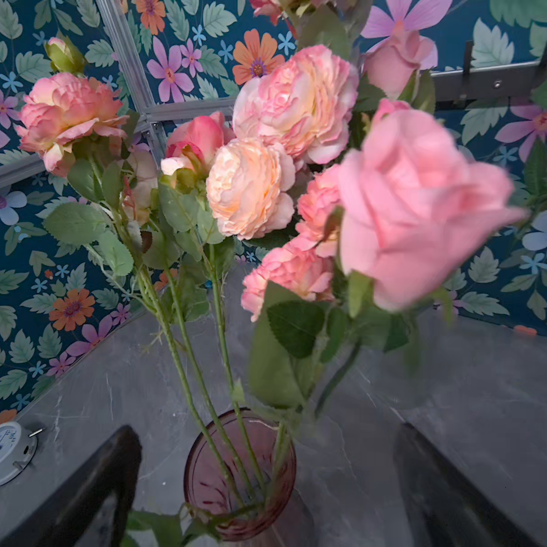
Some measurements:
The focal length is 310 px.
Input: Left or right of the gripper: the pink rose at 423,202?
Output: right
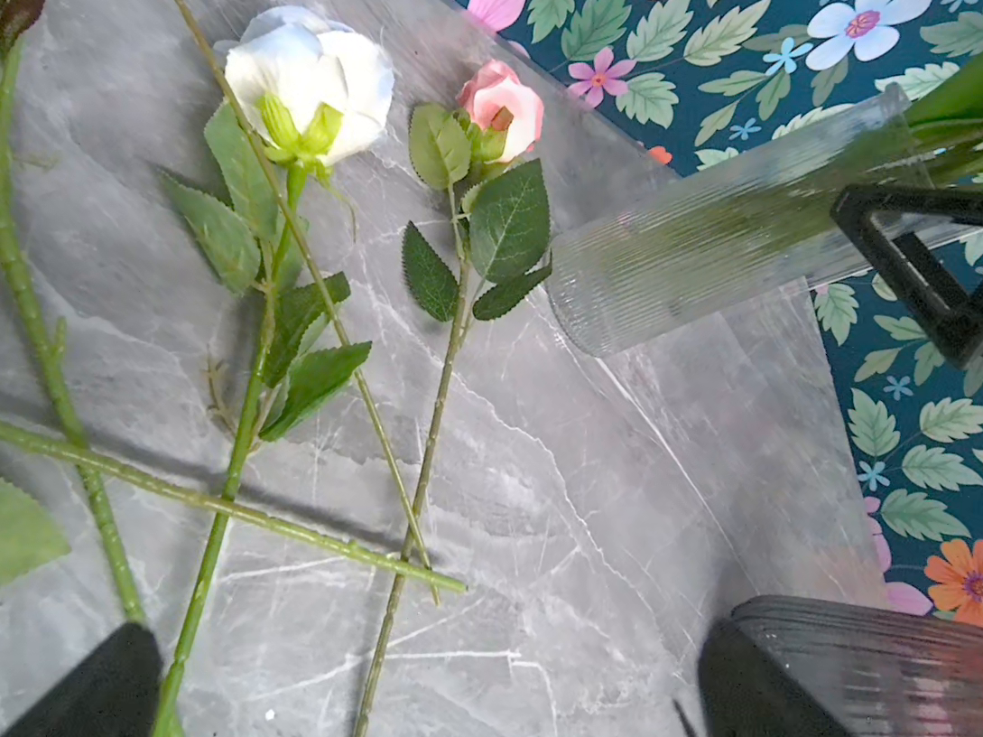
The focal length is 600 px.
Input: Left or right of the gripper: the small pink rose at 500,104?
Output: right
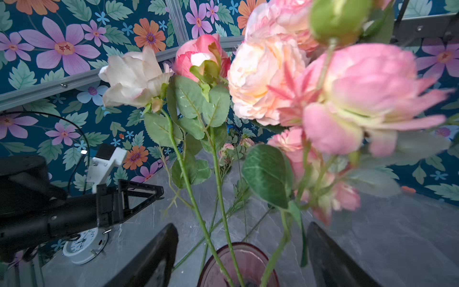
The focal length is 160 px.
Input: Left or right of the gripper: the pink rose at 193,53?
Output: left
